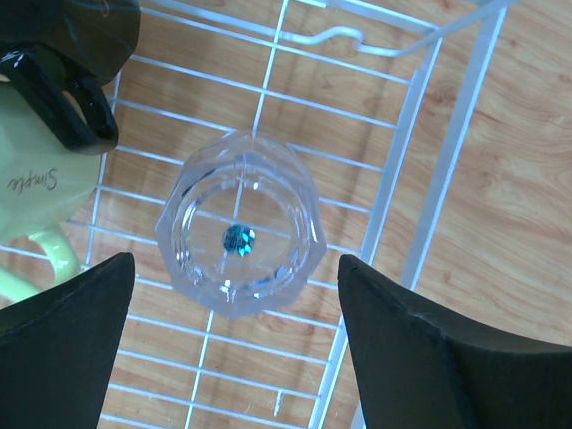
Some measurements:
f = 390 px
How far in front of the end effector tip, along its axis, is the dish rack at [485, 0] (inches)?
approximately 3.5 inches
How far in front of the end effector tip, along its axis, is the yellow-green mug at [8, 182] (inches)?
approximately 1.0 inches
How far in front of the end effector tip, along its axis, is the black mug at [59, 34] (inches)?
approximately 2.8 inches
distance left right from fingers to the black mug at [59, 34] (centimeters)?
left 7.0 centimeters
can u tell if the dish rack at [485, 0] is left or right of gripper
right
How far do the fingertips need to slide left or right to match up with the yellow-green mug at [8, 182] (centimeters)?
left 8.8 centimeters
